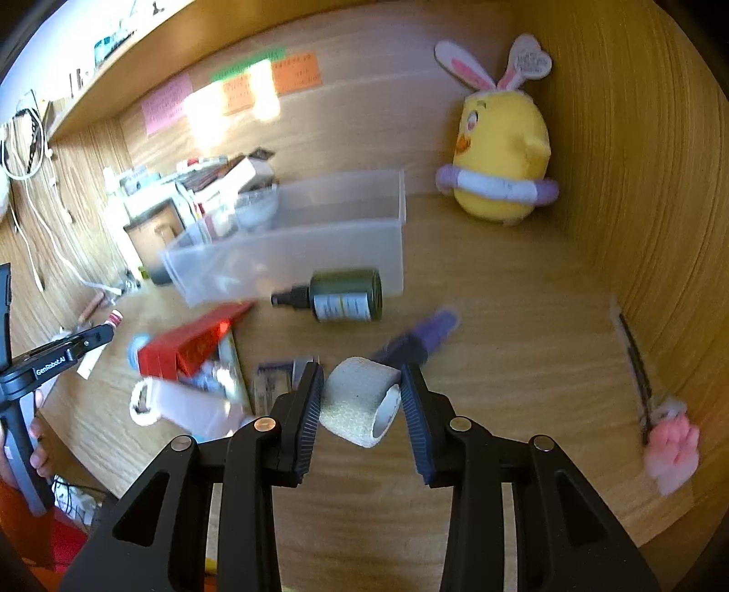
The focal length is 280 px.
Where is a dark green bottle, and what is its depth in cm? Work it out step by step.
Position in the image: (350, 294)
Endpoints: (326, 271), (327, 321)
Span in the image = √((327 - 326)² + (321 - 271)²) = 50 px
Real span ≈ 3.9 cm
Distance = focal length × real span / span in the image = 280 × 3.9 / 50 = 21.8 cm
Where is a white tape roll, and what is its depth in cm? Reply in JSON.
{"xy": [360, 397], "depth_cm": 10.3}
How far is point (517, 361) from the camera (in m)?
0.173
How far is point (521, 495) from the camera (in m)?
0.055
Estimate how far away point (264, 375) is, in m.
0.178
